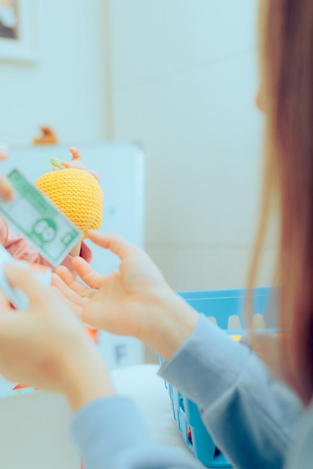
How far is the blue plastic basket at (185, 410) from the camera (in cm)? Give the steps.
Edges: (239, 288), (209, 468)
True span ≈ 19.9 cm
Apparent span = √((239 - 209)² + (468 - 288)²) = 182 px
Focal length ≈ 540 px
Depth = focal length · true span / apparent span = 540 · 19.9 / 182 = 59.0 cm
